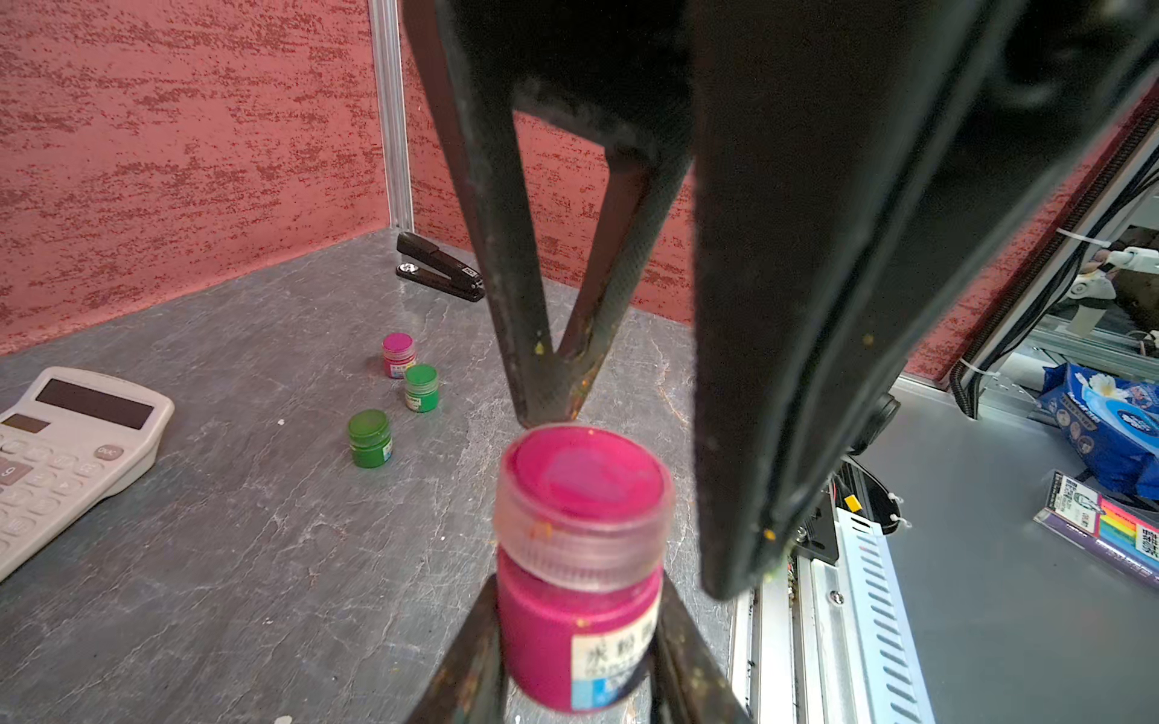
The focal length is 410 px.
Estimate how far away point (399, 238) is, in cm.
62.2
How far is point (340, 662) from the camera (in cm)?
24.8
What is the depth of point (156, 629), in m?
0.247
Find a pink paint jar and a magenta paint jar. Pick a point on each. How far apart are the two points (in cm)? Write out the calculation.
Pink paint jar: pixel (396, 345), depth ≈ 44.7 cm
Magenta paint jar: pixel (585, 489), depth ≈ 6.9 cm
Gap across the image ≈ 20.1 cm
Depth gap = 44.7 - 6.9 = 37.8 cm
Distance = √(gap across the image² + depth gap²) = √(20.1² + 37.8²) = 42.8 cm
